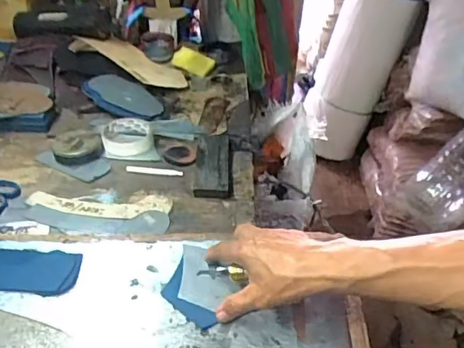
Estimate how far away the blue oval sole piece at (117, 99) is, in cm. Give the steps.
Edge pixels: (83, 82), (163, 113)
Real span ≈ 16.4 cm
Span in the image = √((163 - 83)² + (113 - 82)²) = 86 px
Focal length ≈ 500 px
Depth = focal length · real span / span in the image = 500 · 16.4 / 86 = 95.3 cm
